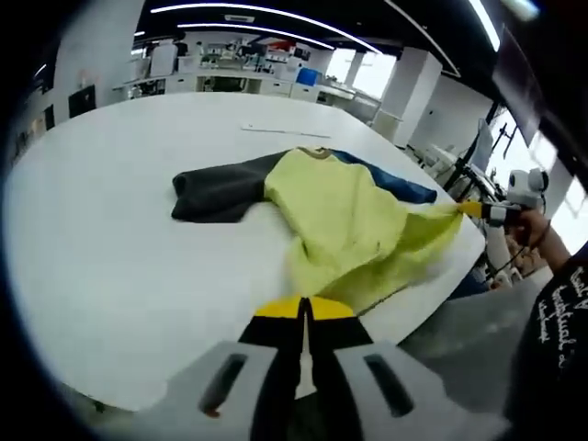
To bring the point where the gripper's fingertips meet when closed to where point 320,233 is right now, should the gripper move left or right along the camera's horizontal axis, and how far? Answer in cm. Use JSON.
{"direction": "right", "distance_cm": 2.5}

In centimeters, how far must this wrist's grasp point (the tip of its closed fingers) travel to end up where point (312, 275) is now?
8.3

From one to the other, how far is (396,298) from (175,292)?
281 millimetres

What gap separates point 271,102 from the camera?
837 mm

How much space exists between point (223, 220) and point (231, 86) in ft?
10.807

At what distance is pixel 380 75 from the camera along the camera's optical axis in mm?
3910

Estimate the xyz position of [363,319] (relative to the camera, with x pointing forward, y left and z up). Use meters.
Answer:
(0.203, -0.073, -0.123)

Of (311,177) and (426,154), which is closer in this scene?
(311,177)

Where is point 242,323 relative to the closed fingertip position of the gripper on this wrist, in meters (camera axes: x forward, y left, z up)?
(0.042, 0.058, -0.056)

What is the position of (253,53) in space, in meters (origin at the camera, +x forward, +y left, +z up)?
(3.872, 1.398, 4.588)

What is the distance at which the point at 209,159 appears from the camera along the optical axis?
0.348m

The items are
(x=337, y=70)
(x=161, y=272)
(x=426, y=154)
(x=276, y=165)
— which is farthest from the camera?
(x=337, y=70)

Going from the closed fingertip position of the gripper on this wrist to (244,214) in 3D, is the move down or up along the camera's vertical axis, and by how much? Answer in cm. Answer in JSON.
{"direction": "up", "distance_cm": 5.4}

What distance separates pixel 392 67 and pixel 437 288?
18.332 feet

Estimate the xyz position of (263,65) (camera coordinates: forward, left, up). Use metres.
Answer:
(4.229, 1.136, 4.337)

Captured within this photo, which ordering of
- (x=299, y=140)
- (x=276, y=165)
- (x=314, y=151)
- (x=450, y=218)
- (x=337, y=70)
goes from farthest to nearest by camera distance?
(x=337, y=70) > (x=299, y=140) > (x=314, y=151) > (x=276, y=165) > (x=450, y=218)

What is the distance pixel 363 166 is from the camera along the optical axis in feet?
1.367

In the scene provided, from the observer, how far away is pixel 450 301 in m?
0.248

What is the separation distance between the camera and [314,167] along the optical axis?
0.392 m

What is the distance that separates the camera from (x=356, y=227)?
0.275 m

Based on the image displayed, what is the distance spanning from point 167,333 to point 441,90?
220.42 inches

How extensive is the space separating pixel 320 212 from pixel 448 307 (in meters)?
0.284

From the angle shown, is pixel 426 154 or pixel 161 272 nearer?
pixel 161 272

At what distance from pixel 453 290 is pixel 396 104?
4482mm

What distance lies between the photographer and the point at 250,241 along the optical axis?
243mm

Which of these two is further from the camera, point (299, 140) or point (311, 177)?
point (299, 140)

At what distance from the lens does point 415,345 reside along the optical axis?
18.5 centimetres
